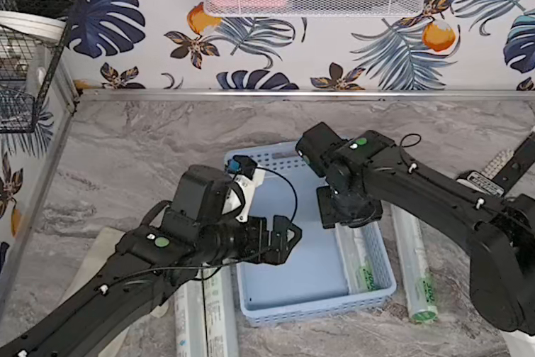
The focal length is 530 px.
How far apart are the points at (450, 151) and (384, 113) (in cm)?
16.9
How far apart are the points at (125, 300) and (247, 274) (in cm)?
43.5
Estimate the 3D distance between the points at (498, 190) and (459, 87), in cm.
32.9
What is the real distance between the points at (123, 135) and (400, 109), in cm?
62.4
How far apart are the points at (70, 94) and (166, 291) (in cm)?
80.0
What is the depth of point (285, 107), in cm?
122.3
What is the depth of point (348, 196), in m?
0.77
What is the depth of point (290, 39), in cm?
117.5
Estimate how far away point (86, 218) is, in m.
1.03
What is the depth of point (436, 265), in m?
0.97
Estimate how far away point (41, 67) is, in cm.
81.3
